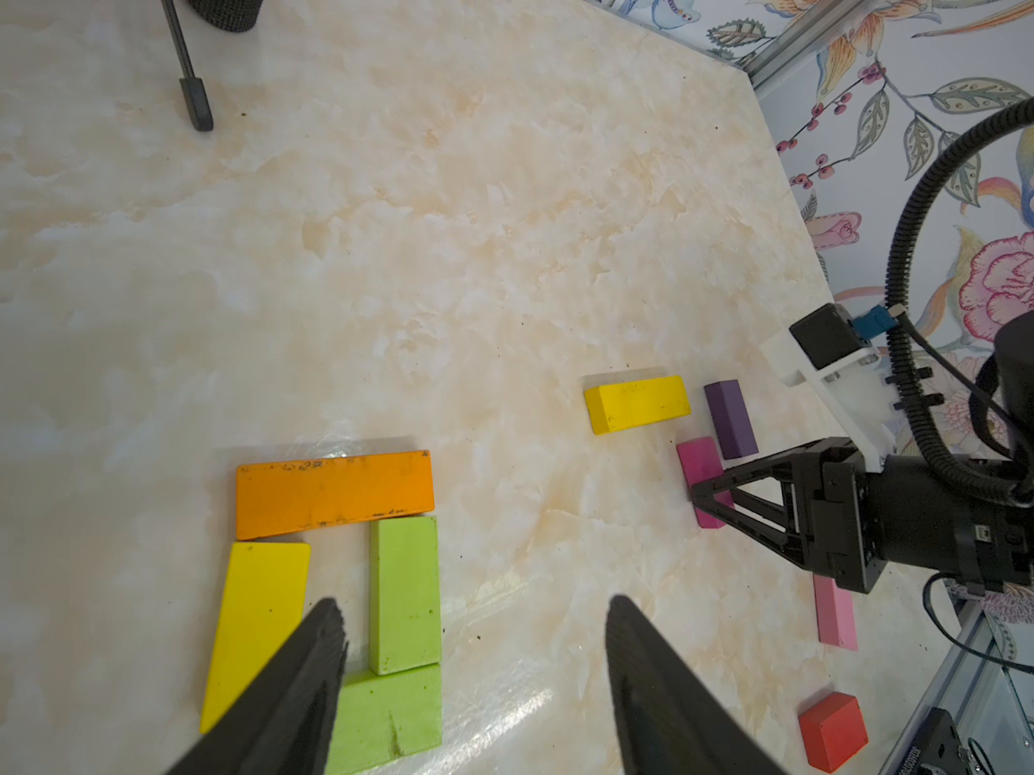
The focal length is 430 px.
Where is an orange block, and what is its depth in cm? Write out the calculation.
Pixel: (332, 494)
Edges: (236, 503), (433, 485)
Size in pixels = √((433 − 236)² + (503 − 485)²) = 198 px
True size ≈ 8.6 cm
Depth = focal length × true size ÷ size in pixels = 430 × 8.6 ÷ 198 = 18.7 cm
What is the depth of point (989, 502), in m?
0.21
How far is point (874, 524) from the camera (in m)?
0.24
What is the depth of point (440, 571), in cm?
22.3
